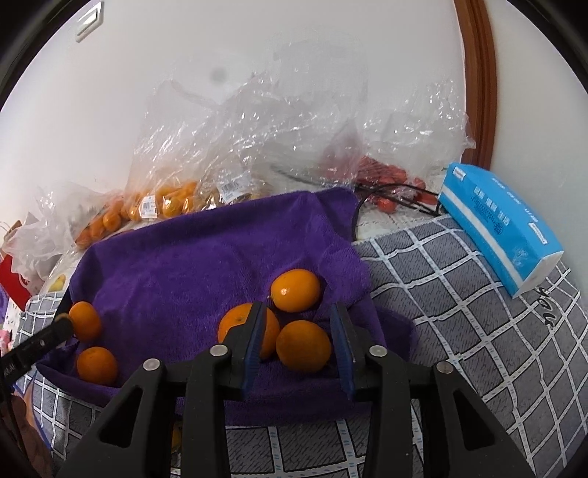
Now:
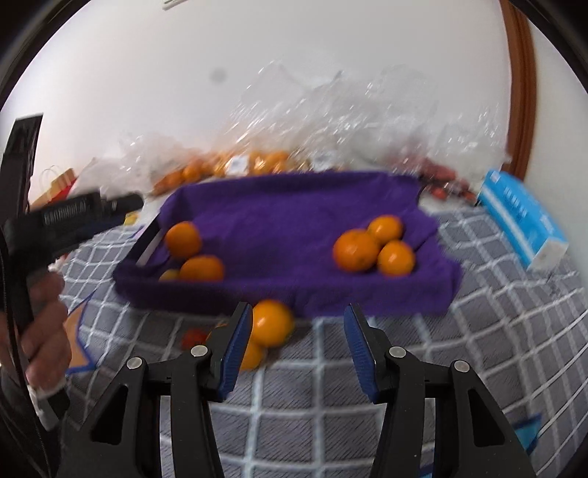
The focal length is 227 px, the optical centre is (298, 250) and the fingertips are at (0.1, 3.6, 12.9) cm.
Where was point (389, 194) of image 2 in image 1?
[309, 223]
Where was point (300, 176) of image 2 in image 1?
[202, 215]
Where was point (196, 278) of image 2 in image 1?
[86, 377]
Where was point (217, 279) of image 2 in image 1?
[105, 380]
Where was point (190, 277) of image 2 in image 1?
[83, 375]
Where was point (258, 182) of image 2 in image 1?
[160, 230]
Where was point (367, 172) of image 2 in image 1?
[283, 194]
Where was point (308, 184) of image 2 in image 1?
[213, 224]
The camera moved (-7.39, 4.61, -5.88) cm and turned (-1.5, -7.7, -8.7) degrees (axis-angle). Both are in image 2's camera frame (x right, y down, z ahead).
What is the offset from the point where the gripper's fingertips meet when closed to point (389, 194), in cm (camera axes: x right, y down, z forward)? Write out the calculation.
Same point in image 1: (309, 223)
Lens distortion: too large to triangulate
Estimated depth ≈ 27.1 cm
Right of the camera ≈ 11.8 cm
Down from the camera ≈ -7.3 cm
Offset = (right, down, depth) - fingertips = (11.8, -7.3, 27.1) - (0.1, 3.6, 12.9) = (11.7, -10.9, 14.2) cm
Would the fingertips close on that exact spot? no
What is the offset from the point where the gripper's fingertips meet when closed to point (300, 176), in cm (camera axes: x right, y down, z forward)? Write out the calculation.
Same point in image 1: (202, 215)
Lens distortion: too large to triangulate
Estimated depth ≈ 31.5 cm
Right of the camera ≈ 0.3 cm
Down from the camera ≈ -10.7 cm
Offset = (right, down, depth) - fingertips = (0.3, -10.7, 31.5) - (0.1, 3.6, 12.9) = (0.2, -14.3, 18.6) cm
Would the fingertips close on that exact spot? no
